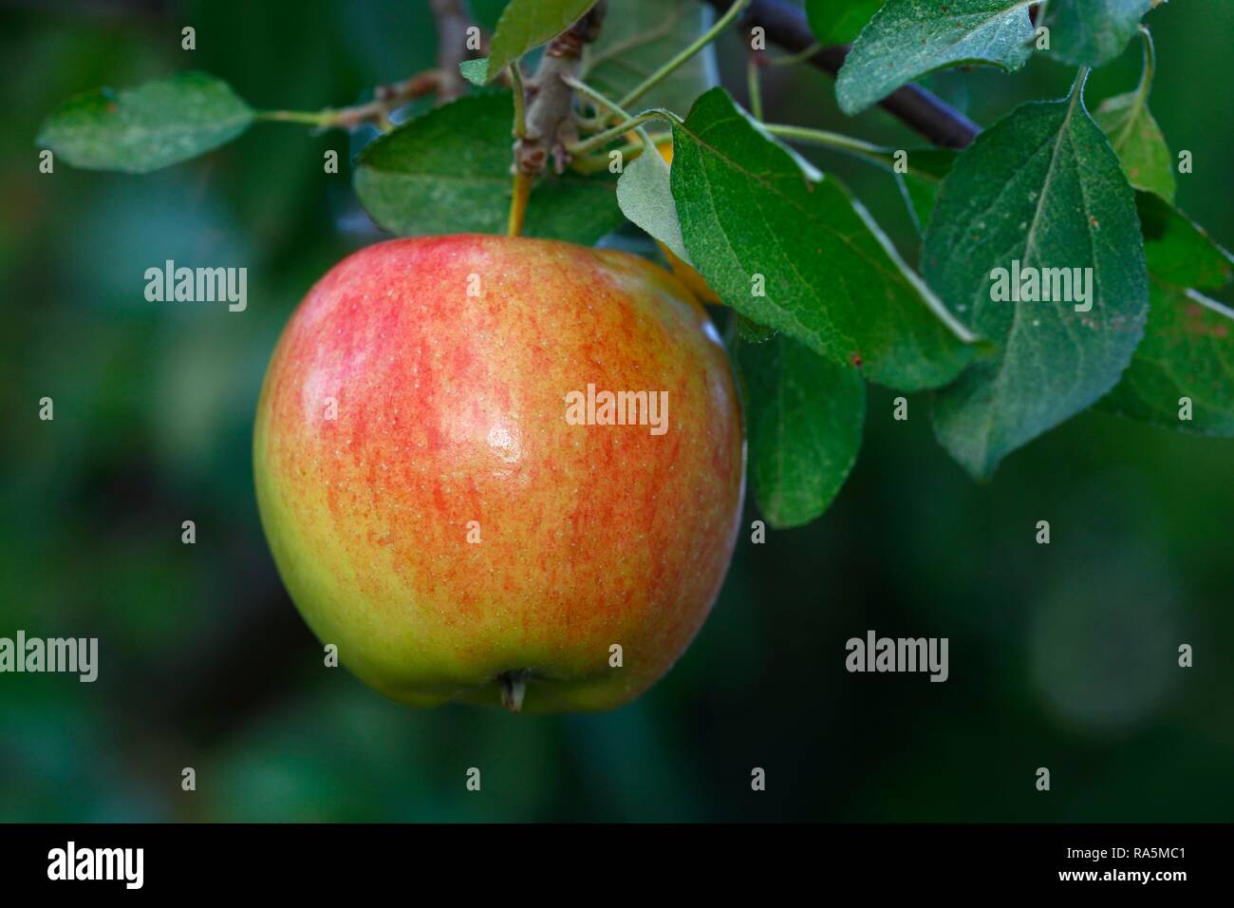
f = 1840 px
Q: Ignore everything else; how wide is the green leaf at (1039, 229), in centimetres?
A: 3.3 centimetres
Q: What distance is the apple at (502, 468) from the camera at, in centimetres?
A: 28.0 centimetres
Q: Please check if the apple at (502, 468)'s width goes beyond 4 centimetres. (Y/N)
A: Y
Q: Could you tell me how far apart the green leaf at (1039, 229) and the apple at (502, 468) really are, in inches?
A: 3.5 inches
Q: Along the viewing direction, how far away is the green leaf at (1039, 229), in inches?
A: 10.7 inches
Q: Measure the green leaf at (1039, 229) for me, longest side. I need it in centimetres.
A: 5.9 centimetres
